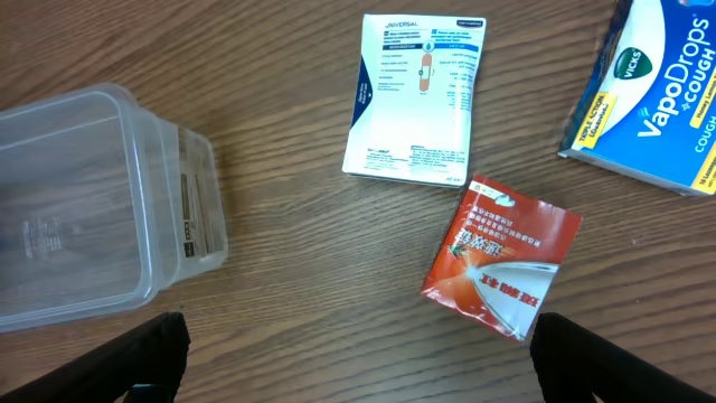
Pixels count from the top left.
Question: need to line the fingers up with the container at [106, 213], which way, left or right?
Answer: left

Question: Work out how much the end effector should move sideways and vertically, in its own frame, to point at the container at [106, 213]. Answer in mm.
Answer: left: 228 mm / down: 77 mm

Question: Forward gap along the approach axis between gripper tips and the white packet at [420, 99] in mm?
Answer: 169 mm

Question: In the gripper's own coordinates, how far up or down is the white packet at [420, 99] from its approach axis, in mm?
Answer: up: 33 mm

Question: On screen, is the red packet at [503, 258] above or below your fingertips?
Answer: above

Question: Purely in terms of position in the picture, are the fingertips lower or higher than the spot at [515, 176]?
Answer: lower

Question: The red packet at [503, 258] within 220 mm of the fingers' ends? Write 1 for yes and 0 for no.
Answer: 1

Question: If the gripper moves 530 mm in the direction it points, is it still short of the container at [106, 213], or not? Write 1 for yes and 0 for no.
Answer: 0

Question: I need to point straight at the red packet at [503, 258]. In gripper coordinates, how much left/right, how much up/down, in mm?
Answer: right: 94 mm / down: 57 mm

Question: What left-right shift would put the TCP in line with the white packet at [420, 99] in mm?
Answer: right: 41 mm

